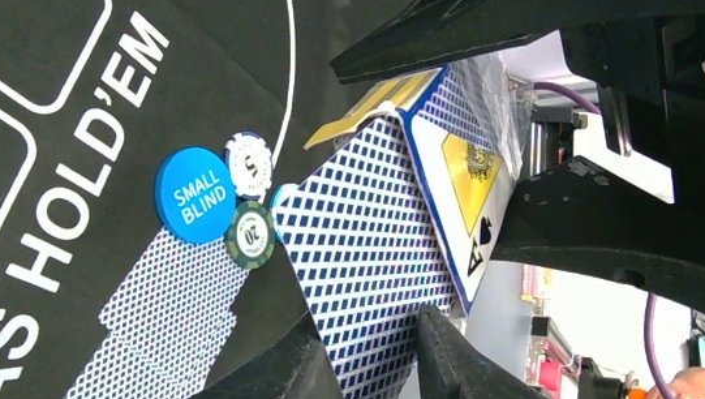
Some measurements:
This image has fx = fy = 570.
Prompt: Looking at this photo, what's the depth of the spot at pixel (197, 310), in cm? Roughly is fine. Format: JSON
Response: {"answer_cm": 30}

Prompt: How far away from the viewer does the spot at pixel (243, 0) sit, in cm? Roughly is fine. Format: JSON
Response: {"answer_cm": 34}

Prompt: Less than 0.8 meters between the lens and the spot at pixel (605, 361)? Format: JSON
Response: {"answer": false}

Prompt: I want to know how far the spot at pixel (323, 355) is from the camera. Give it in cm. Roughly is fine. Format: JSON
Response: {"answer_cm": 11}

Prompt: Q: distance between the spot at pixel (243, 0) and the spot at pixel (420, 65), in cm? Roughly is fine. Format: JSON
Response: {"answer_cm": 22}

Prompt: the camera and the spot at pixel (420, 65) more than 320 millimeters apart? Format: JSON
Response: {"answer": false}

